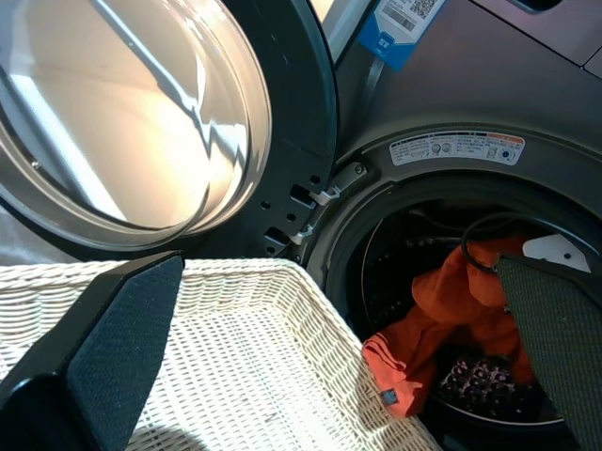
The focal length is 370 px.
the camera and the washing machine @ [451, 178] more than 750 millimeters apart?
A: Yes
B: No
B
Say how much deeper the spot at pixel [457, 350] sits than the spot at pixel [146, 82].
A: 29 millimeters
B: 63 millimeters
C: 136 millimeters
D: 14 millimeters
C
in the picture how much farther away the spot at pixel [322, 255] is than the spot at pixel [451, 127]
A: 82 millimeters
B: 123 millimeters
B
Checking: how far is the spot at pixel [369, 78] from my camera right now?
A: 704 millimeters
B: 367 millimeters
B
